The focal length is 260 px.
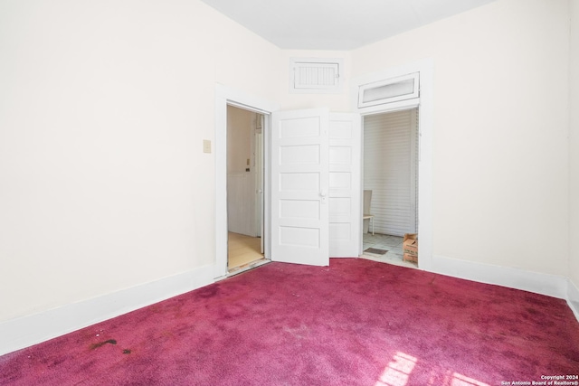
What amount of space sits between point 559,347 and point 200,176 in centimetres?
323

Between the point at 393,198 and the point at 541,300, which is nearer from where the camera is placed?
the point at 541,300

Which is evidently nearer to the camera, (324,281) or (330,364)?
(330,364)

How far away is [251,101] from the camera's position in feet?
11.4

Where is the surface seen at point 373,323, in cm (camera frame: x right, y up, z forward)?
(66, -103, 210)

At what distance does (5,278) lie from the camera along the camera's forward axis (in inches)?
69.0

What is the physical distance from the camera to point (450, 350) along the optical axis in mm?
1747

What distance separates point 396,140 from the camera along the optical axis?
215 inches

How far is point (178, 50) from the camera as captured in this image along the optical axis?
2686mm

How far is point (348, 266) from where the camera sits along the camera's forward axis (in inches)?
140

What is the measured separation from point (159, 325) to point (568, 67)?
435 centimetres

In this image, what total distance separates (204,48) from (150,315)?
273 centimetres

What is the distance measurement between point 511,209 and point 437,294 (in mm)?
1230

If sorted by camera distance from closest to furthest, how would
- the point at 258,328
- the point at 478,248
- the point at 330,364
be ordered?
the point at 330,364
the point at 258,328
the point at 478,248

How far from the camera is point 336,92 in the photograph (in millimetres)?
3973

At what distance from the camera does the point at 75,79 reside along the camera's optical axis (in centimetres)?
203

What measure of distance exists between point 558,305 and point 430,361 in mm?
1745

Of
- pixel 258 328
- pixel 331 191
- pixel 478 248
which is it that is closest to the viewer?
pixel 258 328

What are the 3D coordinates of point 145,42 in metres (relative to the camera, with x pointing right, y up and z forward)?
(-1.33, 1.39, 2.44)

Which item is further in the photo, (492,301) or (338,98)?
(338,98)

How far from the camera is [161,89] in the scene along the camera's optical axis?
2.56m

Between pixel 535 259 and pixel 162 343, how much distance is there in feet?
11.5

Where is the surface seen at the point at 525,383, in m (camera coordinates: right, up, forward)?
(1.29, -1.04, 1.44)
